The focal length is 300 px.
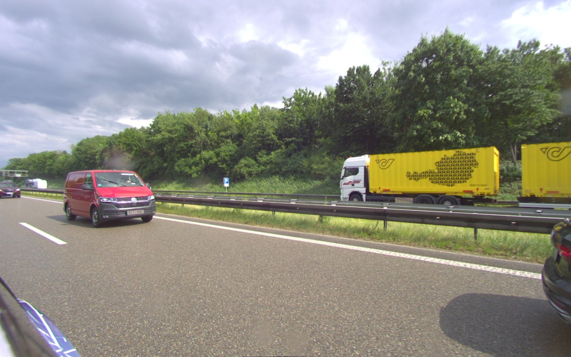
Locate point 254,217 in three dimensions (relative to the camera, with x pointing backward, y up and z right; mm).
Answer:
(-10213, -1325, -906)

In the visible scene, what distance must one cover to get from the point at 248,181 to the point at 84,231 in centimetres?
4087

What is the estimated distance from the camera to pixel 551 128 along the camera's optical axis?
36406mm

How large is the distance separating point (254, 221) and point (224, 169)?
45.5m

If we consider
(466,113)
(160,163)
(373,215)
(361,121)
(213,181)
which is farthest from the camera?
(160,163)

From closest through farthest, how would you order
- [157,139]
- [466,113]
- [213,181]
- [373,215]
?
[373,215], [466,113], [213,181], [157,139]

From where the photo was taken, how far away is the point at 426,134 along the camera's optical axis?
29.3 metres

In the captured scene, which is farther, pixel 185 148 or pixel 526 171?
pixel 185 148

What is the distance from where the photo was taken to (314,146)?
53661 millimetres

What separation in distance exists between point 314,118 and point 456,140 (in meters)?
24.0

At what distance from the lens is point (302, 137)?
5021 centimetres

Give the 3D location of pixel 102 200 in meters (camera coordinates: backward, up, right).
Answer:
(-10.45, -0.79, -6.30)

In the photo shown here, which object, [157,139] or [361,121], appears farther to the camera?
[157,139]

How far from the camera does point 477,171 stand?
17.2m

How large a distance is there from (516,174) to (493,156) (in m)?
1.44

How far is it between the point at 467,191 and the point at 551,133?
29.8 metres

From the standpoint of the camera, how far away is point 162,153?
240ft

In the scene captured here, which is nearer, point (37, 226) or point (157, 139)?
point (37, 226)

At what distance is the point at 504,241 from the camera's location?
6.05 meters

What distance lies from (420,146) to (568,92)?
56.2 feet

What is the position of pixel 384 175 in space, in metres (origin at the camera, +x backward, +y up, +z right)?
(-20.85, 0.17, 7.30)

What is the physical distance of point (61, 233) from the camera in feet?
29.4

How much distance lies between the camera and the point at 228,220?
10.7 meters
